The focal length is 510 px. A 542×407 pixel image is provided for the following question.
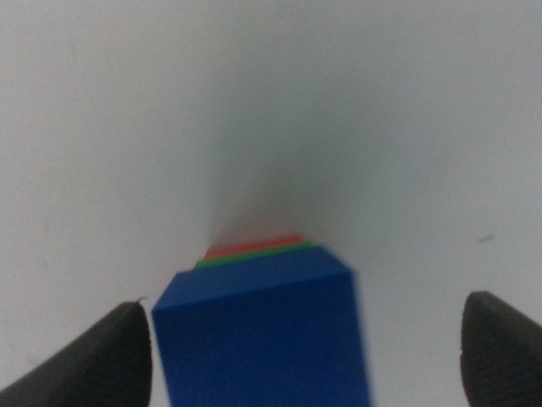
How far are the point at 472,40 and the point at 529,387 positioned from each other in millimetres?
222

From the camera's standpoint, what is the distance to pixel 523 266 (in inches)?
10.83

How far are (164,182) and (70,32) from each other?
84mm

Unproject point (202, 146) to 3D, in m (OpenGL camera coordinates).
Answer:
(-0.035, 0.029, -0.262)

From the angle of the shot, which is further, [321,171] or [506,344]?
[321,171]

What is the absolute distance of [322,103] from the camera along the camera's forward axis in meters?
0.26

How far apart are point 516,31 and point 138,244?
0.23m

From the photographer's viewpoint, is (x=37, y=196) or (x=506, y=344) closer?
(x=506, y=344)

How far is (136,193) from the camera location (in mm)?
261

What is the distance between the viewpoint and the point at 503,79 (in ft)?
0.88

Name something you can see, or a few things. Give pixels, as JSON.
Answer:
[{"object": "blue cube", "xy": [261, 338]}]

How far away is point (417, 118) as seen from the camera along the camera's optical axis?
10.52 inches

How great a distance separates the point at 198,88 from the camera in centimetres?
26.0

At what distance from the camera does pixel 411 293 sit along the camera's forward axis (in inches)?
10.69

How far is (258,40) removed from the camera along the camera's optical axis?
10.23 inches

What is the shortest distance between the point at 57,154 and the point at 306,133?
0.12 meters

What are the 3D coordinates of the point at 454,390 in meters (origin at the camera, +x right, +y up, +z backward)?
(0.100, -0.102, -0.276)
